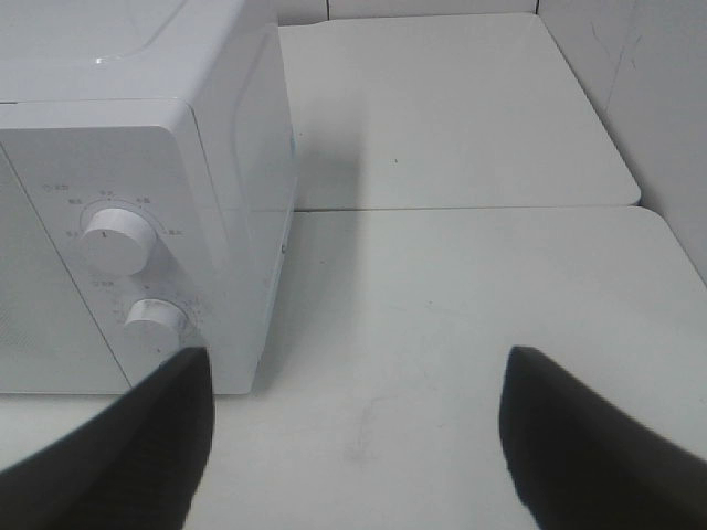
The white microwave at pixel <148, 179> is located 22 centimetres from the end effector's fingertips.
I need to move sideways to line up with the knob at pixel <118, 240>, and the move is 13 centimetres to the left.
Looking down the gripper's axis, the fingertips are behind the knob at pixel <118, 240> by 19 centimetres.
